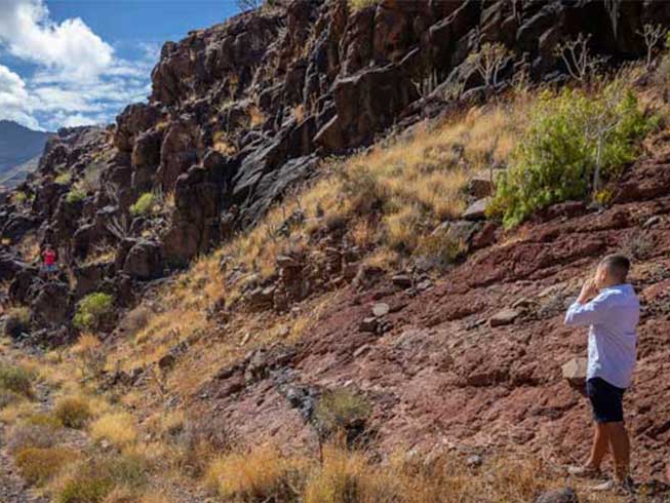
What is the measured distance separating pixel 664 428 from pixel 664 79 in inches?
301

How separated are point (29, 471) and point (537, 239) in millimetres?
8049

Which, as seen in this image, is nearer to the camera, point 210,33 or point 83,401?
point 83,401

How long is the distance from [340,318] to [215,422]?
2.66 m

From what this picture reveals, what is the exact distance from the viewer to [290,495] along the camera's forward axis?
17.9 ft

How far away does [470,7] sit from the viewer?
1690 centimetres

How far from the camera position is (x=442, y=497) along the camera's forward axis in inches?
179

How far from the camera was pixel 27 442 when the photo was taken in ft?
28.6

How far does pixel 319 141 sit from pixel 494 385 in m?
13.7

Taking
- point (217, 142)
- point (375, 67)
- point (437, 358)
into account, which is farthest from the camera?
point (217, 142)

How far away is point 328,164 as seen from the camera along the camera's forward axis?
16702 mm

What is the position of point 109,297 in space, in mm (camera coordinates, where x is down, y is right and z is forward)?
(1739, -8607, 19244)

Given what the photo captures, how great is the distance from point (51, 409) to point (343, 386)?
8.45 metres

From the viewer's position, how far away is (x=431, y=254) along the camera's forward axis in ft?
29.2

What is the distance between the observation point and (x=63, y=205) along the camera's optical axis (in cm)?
2801

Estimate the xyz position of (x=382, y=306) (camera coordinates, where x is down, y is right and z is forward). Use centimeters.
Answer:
(91, 78, 843)

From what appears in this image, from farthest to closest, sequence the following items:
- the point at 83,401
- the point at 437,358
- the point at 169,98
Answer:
1. the point at 169,98
2. the point at 83,401
3. the point at 437,358

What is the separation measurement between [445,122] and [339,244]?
19.6ft

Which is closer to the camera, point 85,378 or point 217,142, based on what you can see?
point 85,378

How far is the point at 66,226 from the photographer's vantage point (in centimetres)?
2716

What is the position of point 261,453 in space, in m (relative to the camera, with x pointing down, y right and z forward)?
(2.47, -0.91, 6.23)

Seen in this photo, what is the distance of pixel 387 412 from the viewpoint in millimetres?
6350

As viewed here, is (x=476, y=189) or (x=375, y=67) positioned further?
(x=375, y=67)
